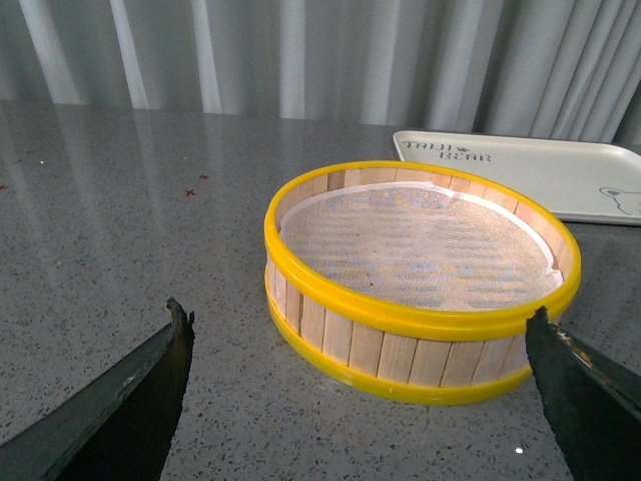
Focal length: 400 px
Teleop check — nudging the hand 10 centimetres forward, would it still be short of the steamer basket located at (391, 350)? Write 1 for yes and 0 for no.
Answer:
0
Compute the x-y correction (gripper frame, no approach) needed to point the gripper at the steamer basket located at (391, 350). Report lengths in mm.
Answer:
30 millimetres right; 87 millimetres down
